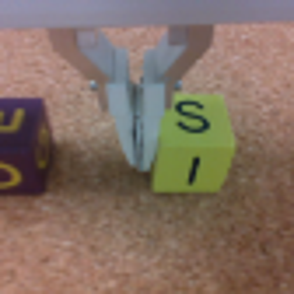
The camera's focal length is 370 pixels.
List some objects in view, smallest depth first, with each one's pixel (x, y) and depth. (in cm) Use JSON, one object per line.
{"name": "yellow-green letter cube", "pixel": [197, 138], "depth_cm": 15.3}
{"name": "purple letter cube", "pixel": [26, 138], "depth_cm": 15.9}

